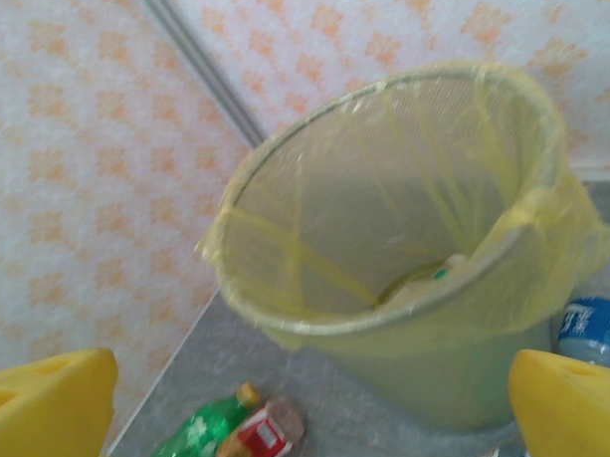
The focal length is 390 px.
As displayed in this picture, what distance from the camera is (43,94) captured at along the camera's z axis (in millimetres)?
571

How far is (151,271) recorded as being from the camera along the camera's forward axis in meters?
0.72

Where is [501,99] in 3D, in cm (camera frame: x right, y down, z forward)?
(14.8, -9.7, 28.6)

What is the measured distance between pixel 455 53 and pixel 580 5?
14.3 cm

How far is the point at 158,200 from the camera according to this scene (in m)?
0.72

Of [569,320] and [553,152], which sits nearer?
[553,152]

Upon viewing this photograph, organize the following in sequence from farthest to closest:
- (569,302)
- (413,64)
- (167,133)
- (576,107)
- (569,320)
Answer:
(167,133) → (413,64) → (576,107) → (569,302) → (569,320)

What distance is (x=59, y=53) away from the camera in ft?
1.91

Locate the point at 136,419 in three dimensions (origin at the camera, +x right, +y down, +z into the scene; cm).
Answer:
(-27.3, 31.0, 63.9)

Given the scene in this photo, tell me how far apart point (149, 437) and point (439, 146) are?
58.8 cm

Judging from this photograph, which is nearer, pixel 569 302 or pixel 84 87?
pixel 569 302

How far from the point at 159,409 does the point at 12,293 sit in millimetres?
279

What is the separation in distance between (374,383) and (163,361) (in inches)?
22.50

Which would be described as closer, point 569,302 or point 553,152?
point 553,152

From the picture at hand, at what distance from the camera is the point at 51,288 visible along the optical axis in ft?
1.98

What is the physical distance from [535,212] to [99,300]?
667 millimetres

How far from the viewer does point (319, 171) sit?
1.361 feet

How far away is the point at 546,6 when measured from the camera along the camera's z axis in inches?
16.42

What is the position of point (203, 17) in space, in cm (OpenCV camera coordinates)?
(-17.8, -37.1, 67.6)

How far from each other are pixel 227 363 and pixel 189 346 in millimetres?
104

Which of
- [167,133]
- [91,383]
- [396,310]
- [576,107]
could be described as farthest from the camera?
[167,133]

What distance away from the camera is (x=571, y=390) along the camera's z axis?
0.238 feet

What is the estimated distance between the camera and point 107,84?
63.6 centimetres
